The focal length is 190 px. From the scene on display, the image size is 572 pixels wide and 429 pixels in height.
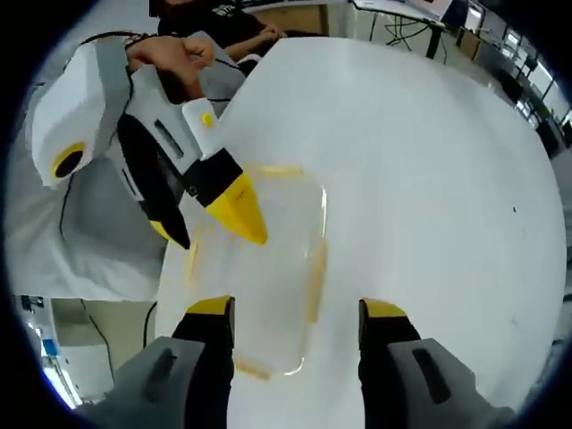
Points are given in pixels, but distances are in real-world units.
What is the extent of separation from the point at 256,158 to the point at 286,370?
0.276 m

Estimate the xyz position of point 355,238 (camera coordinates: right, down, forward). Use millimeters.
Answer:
(69, 23, 202)

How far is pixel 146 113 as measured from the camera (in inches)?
2.55

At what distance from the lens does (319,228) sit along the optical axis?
211 mm

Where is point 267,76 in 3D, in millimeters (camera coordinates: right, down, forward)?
(-54, -302, 320)

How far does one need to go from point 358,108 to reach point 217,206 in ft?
0.905

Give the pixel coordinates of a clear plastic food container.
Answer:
[259,268]

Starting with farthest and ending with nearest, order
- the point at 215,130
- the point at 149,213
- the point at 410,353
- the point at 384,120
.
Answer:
the point at 384,120, the point at 149,213, the point at 215,130, the point at 410,353

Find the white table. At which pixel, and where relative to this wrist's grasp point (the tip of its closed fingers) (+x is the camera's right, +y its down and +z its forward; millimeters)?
(429, 179), offset (176, -108, 80)

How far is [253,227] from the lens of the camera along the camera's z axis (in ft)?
0.370

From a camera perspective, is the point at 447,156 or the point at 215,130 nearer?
the point at 215,130

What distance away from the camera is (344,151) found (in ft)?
0.773

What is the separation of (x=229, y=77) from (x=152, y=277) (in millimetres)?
413

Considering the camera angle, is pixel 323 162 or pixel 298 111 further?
pixel 298 111

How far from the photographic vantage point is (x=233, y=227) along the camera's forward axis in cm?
11.0

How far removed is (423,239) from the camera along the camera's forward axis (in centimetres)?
18.8

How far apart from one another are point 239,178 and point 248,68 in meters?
0.706

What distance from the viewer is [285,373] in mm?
166

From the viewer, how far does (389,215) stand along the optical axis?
0.203 metres
